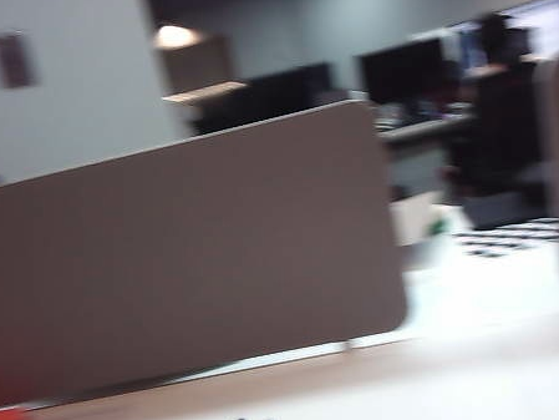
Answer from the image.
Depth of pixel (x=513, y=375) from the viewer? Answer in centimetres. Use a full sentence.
Measured from the camera, pixel (x=513, y=375) is 64.5 cm away.
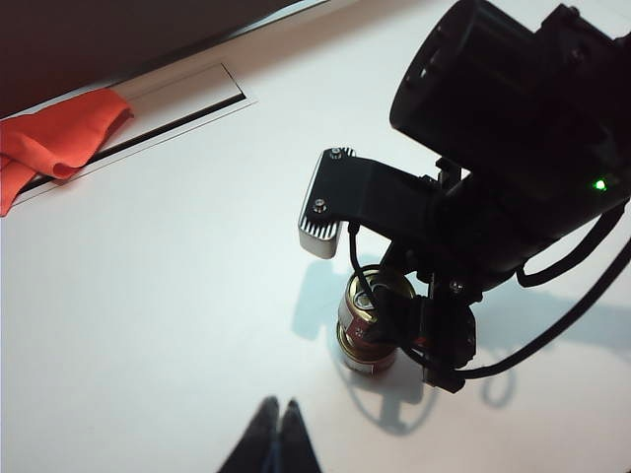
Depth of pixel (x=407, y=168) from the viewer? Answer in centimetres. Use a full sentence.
Measured from the camera, pixel (x=407, y=168) is 52.0 cm away.
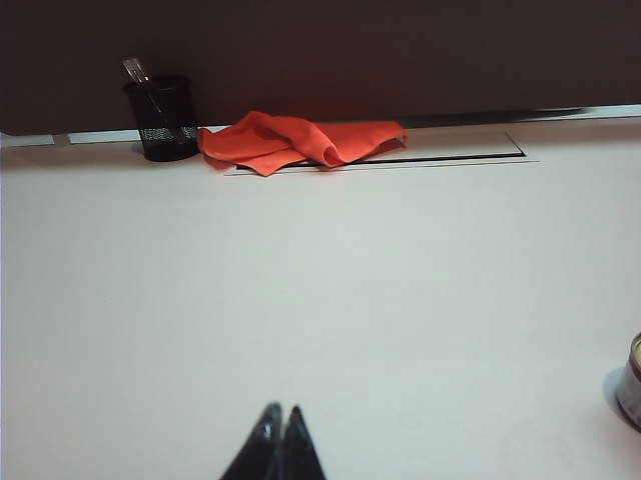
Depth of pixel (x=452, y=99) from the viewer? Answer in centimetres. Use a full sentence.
Measured from the camera, pixel (x=452, y=99) is 67.5 cm away.
